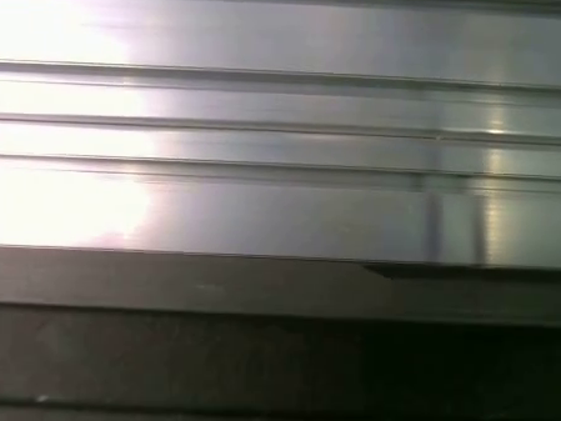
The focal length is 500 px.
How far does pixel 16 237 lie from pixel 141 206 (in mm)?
57

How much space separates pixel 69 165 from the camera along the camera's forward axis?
0.23 meters

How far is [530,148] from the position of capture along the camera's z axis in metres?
0.22

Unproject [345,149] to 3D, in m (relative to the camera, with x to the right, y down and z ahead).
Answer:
(0.030, -0.027, 0.224)

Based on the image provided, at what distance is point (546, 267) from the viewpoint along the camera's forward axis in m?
0.21

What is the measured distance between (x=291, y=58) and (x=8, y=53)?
4.87 inches

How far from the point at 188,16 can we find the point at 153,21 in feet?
0.05

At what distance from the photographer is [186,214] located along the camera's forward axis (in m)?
0.23

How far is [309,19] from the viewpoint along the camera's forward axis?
223mm

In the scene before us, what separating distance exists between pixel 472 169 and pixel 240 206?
0.348ft

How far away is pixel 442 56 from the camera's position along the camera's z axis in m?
0.22

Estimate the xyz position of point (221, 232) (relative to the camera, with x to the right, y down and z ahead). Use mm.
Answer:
(-26, 10, 225)

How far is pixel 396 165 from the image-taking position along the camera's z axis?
0.22 m

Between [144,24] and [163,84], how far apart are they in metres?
0.03

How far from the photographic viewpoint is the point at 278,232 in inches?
8.80

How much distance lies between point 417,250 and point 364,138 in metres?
0.06

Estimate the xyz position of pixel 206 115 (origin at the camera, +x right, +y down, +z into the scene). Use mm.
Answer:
(-32, -42, 226)

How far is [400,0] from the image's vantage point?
0.22 metres
